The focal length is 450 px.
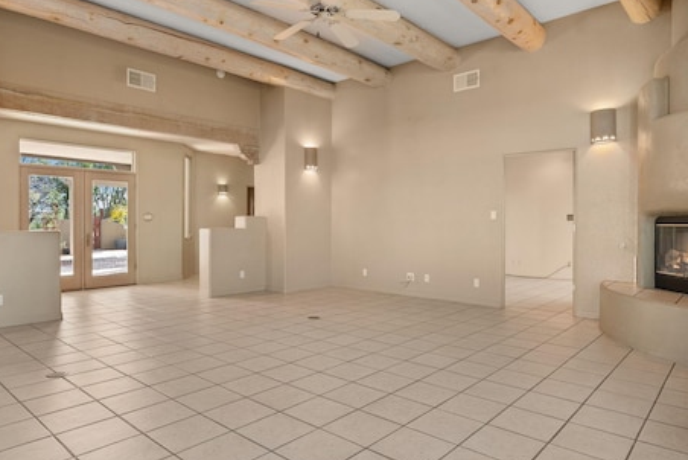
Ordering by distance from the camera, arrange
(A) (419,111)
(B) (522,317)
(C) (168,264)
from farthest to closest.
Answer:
(C) (168,264), (A) (419,111), (B) (522,317)

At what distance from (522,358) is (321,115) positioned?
579cm

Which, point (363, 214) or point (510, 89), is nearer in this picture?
point (510, 89)

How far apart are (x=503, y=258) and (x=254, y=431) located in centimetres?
469

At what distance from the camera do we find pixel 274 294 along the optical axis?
755cm

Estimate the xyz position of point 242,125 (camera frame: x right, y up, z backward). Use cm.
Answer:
(-179, 185, -792)

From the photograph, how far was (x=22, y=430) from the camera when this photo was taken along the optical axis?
2.63 m

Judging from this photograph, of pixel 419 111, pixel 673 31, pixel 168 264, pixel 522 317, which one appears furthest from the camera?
pixel 168 264

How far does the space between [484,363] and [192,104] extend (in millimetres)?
5965

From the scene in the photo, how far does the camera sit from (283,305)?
658cm

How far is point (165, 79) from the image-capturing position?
274 inches

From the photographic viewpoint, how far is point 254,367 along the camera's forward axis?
376 cm

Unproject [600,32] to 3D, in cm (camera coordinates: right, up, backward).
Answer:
(314, 241, -544)

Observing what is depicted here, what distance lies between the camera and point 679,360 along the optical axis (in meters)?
3.76

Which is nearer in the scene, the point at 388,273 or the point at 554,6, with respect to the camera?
the point at 554,6

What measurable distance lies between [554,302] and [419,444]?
5.05 meters

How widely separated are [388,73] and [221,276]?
4417 millimetres

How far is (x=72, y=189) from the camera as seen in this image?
7907 mm

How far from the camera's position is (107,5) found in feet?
17.6

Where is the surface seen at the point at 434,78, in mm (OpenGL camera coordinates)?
(1433, 2388, -7033)

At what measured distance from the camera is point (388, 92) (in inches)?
300

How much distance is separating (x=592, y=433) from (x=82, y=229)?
830 centimetres

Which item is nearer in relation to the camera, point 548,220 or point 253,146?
point 253,146
